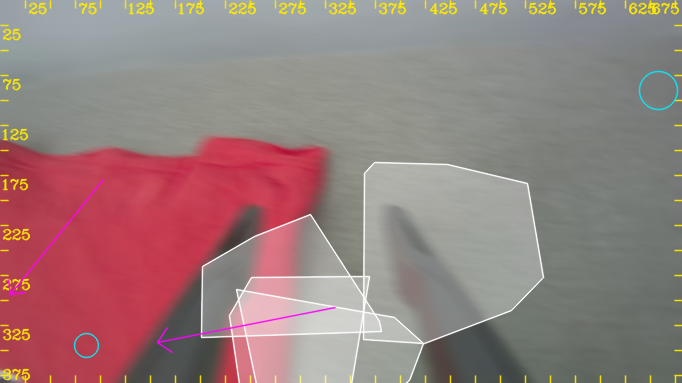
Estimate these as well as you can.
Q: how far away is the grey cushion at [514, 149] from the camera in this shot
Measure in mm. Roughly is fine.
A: about 180 millimeters
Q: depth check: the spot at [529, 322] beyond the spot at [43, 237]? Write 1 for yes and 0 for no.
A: 0
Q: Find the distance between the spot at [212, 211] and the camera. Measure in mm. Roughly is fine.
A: about 173 millimeters
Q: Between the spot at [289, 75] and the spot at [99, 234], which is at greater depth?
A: the spot at [289, 75]
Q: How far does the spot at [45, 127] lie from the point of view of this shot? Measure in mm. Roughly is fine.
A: about 225 millimeters
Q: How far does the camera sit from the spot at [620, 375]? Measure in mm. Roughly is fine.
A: about 133 millimeters
